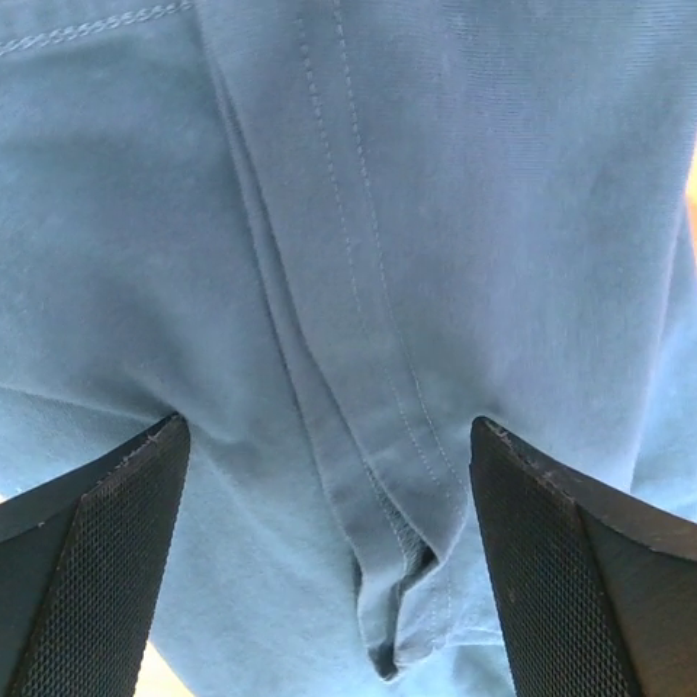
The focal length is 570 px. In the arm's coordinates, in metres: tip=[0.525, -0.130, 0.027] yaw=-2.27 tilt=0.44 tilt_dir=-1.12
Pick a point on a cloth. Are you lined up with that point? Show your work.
Cloth: pixel (333, 231)
Going straight down, the gripper lands at: (327, 430)
Error right in the picture ≈ 0.000 m
Error up in the picture ≈ 0.052 m
Picture right, in the arm's axes = (cos(yaw), sin(yaw)) = (cos(-2.27), sin(-2.27)) = (-0.644, -0.765)
Picture up, in the arm's axes = (-sin(yaw), cos(yaw)) = (0.765, -0.644)
Move = error right * picture right + error up * picture up = 0.000 * (-0.644, -0.765) + 0.052 * (0.765, -0.644) = (0.040, -0.033) m
Goal = tip + move = (0.525, -0.130) + (0.040, -0.033) = (0.565, -0.163) m
Distance to move = sqrt(0.040^2 + (-0.033)^2) = 0.052 m
Lined up (within 0.02 m)? 0.052 >= 0.02, so no
